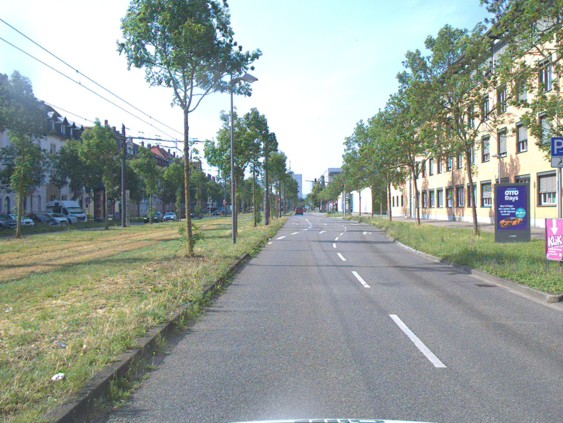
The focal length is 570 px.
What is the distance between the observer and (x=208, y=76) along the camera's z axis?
17397 millimetres

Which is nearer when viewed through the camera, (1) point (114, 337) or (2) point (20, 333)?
(1) point (114, 337)

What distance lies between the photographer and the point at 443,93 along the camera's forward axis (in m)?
28.4

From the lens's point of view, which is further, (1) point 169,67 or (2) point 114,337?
(1) point 169,67

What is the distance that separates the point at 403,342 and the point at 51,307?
538cm

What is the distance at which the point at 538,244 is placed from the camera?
20443 mm

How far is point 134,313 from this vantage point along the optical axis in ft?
25.3

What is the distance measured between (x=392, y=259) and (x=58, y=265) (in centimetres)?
995

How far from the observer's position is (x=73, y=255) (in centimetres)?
2054

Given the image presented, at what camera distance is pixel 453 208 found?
2167 inches

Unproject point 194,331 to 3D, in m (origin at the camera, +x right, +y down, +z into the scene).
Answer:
(-1.10, 1.44, 7.24)

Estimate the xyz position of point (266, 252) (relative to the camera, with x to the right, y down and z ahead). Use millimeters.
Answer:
(-548, 1405, 20524)

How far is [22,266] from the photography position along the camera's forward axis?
55.0 feet

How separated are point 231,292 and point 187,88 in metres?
7.37

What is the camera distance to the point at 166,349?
627 cm

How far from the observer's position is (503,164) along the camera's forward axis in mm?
41603

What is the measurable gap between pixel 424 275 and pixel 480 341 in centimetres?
698

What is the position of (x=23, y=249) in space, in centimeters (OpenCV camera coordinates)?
(-1047, 147, 2363)

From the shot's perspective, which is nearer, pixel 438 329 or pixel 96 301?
pixel 438 329

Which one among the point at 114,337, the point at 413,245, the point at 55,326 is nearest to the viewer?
the point at 114,337

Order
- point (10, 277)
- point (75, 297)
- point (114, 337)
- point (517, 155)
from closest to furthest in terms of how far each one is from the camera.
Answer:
point (114, 337)
point (75, 297)
point (10, 277)
point (517, 155)

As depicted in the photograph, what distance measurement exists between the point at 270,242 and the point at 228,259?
10.8 m

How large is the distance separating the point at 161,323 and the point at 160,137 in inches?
1678
